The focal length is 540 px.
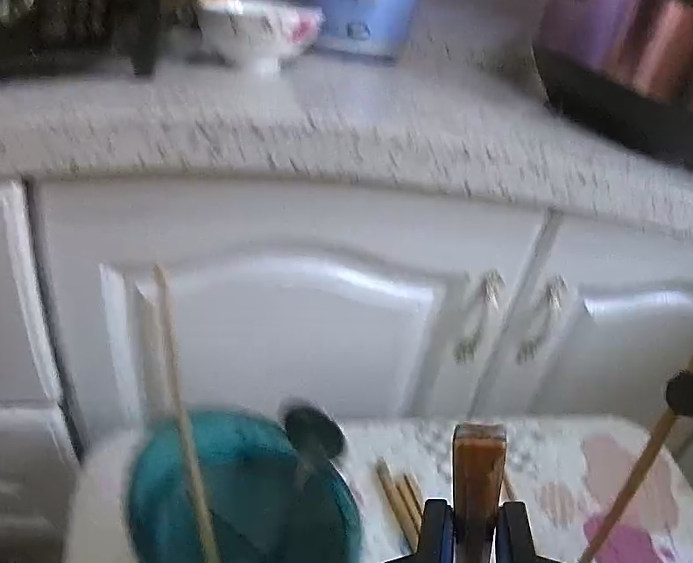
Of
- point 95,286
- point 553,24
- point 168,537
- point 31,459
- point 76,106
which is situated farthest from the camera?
point 553,24

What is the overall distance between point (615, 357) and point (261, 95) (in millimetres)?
484

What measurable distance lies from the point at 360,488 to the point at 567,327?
0.940ft

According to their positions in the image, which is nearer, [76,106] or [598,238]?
[76,106]

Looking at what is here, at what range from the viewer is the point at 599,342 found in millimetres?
564

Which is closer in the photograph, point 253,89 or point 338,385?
point 253,89

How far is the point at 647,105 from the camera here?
490mm

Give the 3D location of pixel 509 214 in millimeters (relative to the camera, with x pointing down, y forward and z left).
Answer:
(-60, 450, -137)

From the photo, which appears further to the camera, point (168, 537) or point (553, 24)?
point (553, 24)

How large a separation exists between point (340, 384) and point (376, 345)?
0.186 ft

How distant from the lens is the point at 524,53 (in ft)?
2.661

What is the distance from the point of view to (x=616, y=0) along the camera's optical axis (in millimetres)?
496

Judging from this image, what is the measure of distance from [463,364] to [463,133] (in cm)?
24.7

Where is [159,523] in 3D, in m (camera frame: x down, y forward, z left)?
(0.118, 0.250, 0.103)

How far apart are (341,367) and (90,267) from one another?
0.838ft

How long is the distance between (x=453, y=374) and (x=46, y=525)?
0.510m

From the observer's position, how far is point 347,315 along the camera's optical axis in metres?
0.490

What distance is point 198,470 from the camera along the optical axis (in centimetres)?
27.3

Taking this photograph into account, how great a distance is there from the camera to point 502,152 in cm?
39.8

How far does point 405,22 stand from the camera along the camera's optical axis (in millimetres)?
643

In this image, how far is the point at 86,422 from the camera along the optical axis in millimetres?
501

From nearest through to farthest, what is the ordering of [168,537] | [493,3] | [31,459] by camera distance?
[168,537]
[31,459]
[493,3]

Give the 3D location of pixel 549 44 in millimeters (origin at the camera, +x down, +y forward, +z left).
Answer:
(-312, 608, -235)
